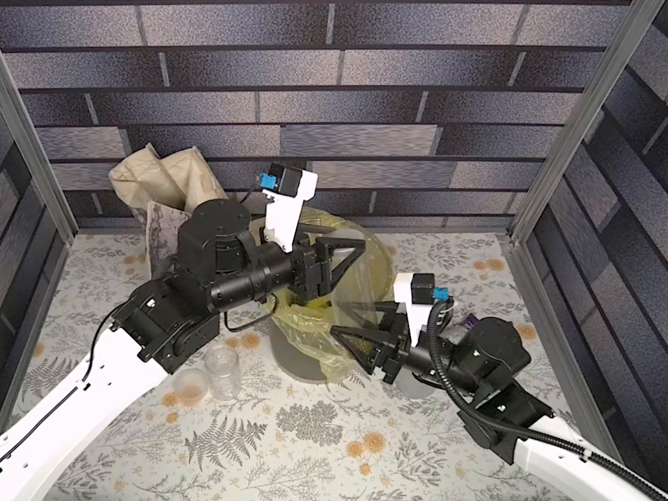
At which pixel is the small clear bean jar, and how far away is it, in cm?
(226, 381), 93.9 cm
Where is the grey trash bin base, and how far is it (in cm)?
(305, 363), 71.9 cm
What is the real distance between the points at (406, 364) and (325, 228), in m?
0.21
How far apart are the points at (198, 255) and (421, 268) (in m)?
0.85
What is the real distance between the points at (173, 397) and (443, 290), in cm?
59.5
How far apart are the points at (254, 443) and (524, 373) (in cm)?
57.7
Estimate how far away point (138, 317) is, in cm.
45.9
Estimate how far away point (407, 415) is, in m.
0.92
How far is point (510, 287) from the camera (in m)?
1.12
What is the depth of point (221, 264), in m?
0.46
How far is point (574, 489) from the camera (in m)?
0.50
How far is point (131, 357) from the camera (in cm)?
43.8
